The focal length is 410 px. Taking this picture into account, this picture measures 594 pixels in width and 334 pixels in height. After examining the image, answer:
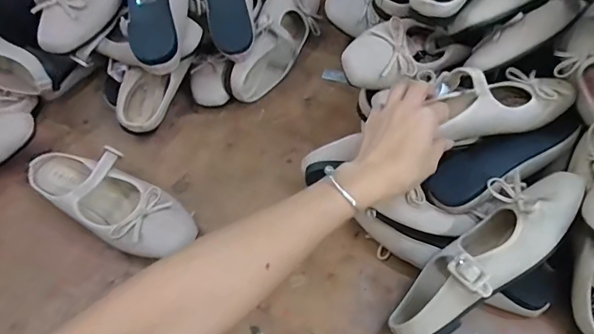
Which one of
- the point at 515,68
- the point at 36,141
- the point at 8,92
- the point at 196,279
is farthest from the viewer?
the point at 8,92

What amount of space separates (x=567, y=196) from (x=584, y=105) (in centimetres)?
14.2

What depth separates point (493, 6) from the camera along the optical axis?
0.462 metres

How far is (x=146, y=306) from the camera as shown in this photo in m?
0.256

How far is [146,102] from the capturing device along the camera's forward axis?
0.617m

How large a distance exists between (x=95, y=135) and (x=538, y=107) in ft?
1.920

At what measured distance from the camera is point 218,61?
621 mm

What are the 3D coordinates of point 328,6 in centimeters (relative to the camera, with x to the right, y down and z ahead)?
(5.2, -24.6, 65.5)

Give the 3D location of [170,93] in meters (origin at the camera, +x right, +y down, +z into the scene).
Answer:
(-0.172, -0.100, 0.606)

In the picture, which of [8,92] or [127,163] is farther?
[8,92]

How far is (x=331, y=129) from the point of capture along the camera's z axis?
1.991 feet

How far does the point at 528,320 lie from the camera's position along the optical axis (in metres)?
0.417

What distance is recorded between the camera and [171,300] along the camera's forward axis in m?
0.264

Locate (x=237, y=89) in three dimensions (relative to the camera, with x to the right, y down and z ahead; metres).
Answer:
(-0.081, -0.108, 0.607)

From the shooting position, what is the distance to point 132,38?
51.6 centimetres

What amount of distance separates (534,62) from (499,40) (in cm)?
6.1

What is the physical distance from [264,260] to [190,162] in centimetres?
32.5

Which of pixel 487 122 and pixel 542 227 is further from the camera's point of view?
pixel 487 122

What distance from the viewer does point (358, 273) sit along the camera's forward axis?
466 mm

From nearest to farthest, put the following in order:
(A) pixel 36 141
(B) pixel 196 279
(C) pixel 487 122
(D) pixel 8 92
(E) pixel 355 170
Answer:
(B) pixel 196 279, (E) pixel 355 170, (C) pixel 487 122, (A) pixel 36 141, (D) pixel 8 92

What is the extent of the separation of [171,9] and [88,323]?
418 mm

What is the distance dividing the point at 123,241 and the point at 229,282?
0.239 meters
